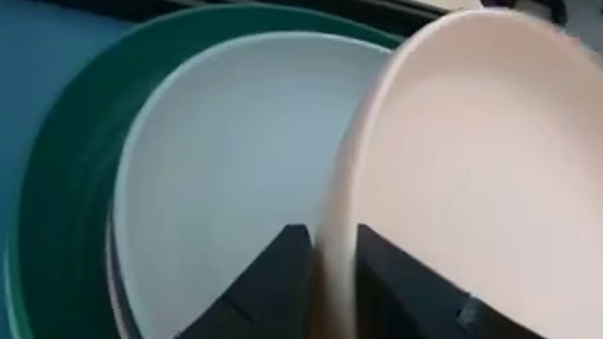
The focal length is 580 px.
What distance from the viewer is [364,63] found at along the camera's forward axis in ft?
0.84

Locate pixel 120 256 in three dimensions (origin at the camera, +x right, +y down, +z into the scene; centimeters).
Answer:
(-5.0, 2.4, 15.7)

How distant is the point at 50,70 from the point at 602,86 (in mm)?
232

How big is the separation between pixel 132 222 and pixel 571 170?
0.14 metres

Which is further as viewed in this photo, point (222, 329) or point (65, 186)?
point (65, 186)

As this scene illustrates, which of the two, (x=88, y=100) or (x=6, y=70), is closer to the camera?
(x=88, y=100)

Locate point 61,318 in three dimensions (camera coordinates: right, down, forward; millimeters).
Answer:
(-67, 42, 160)

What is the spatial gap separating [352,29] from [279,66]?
81mm

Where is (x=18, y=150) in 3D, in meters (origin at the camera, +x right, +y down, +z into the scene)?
(-0.118, -0.008, 0.235)

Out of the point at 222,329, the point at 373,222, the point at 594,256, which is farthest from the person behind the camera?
the point at 594,256

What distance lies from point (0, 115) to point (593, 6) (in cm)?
365.6

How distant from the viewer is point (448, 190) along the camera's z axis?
0.16 metres

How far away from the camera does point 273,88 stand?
0.780 feet

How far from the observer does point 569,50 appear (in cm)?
17.8

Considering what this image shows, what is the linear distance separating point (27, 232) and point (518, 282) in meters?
0.14

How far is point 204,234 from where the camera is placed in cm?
19.6

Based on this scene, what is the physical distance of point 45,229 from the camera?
0.566ft

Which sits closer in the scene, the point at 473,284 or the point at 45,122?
the point at 473,284

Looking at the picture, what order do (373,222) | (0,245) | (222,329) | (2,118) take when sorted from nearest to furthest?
(222,329) < (373,222) < (0,245) < (2,118)

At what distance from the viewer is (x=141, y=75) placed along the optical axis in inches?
9.24

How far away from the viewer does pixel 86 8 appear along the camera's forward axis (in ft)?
1.02

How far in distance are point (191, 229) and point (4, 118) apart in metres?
0.11

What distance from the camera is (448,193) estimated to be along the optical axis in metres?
0.16
